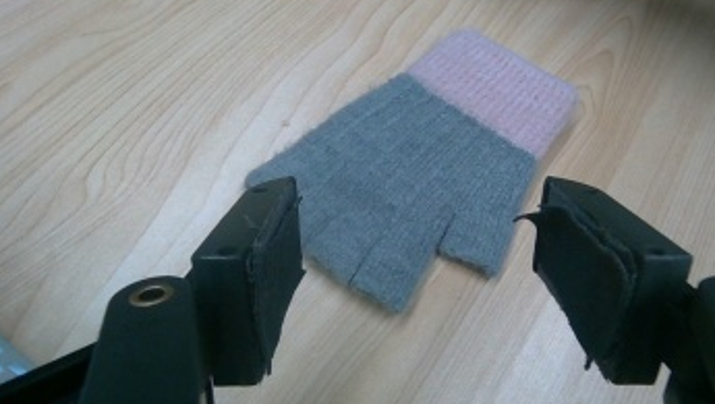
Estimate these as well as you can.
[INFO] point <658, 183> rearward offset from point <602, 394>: 5 centimetres
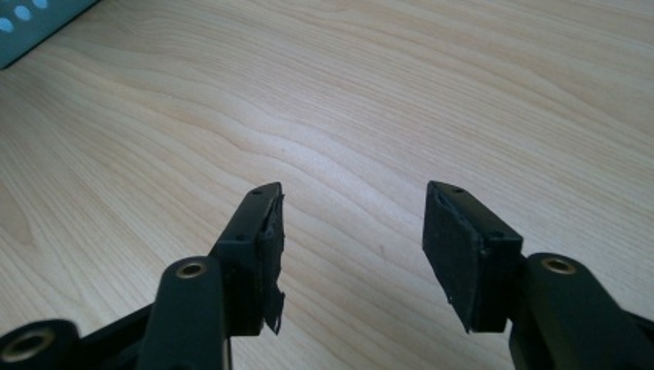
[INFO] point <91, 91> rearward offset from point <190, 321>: 17 centimetres
